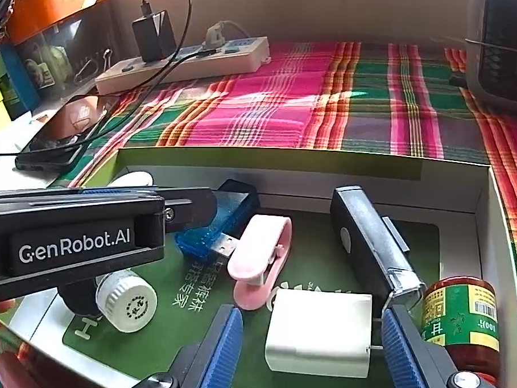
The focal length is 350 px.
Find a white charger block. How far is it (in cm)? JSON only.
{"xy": [318, 333], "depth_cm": 12.8}
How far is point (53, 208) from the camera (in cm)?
6.2
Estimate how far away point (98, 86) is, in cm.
42.0
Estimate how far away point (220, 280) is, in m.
0.176
